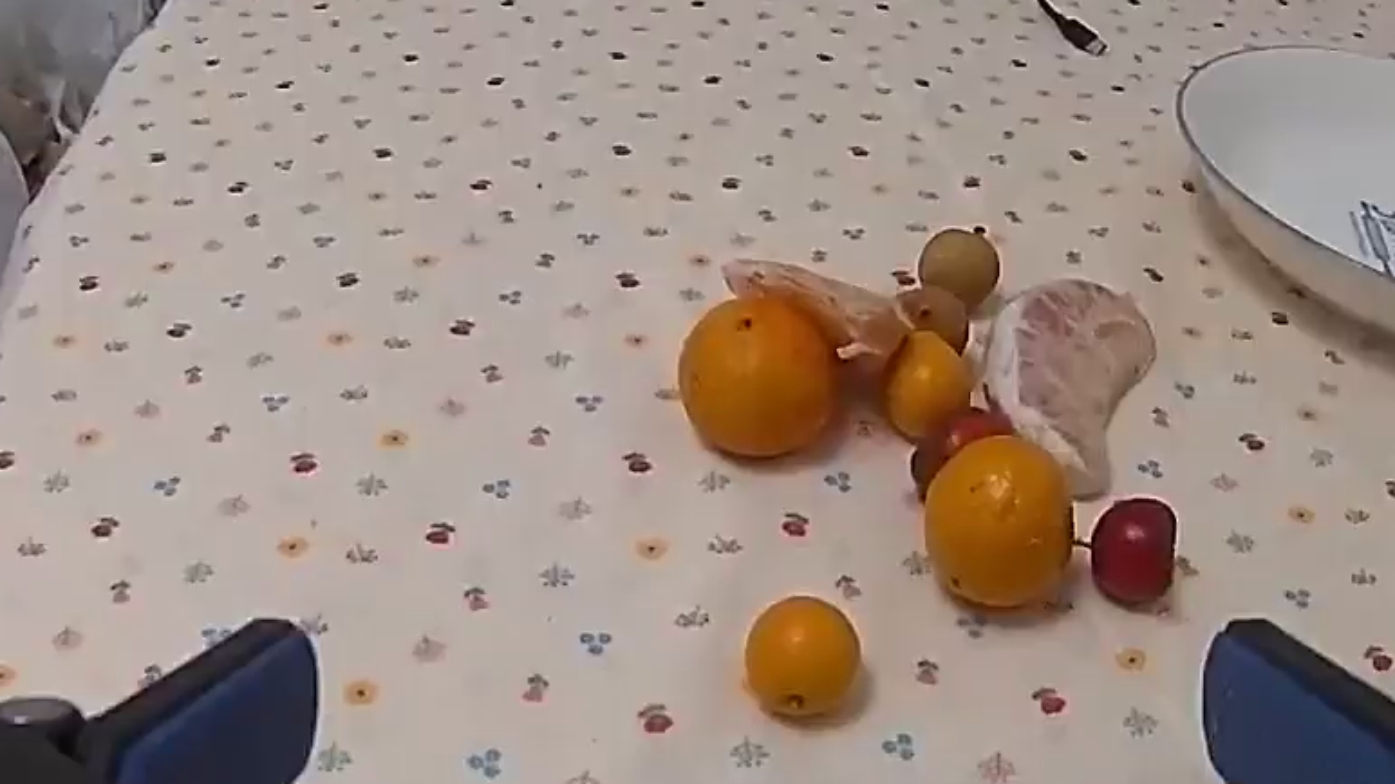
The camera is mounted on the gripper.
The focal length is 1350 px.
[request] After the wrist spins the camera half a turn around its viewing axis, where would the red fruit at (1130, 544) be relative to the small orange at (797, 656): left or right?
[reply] left
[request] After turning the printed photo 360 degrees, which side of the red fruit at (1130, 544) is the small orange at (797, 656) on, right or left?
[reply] left
